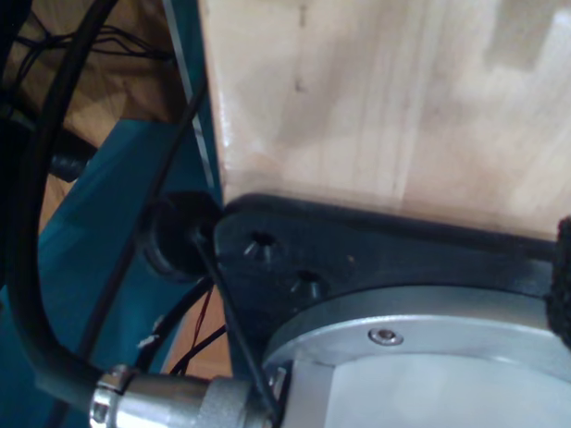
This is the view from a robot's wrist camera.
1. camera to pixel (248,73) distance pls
About 4.3 inches.
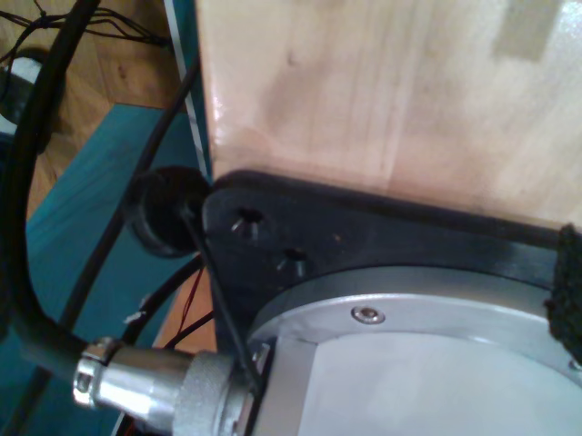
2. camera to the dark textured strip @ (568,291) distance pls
About 4.9 inches.
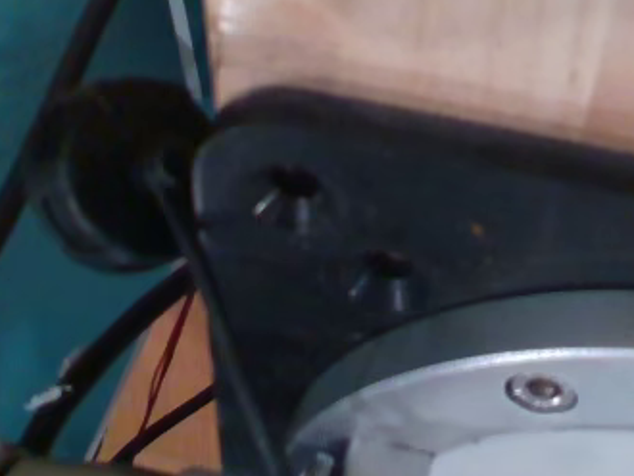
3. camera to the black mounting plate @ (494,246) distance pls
About 5.3 inches.
